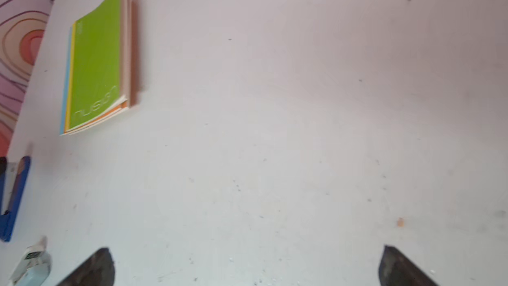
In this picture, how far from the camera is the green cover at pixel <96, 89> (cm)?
44.4 centimeters
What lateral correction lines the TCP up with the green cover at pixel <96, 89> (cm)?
25.2 centimeters to the left
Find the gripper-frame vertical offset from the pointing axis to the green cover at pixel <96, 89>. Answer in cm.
8.6 centimeters down
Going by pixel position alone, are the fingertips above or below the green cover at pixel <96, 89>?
below
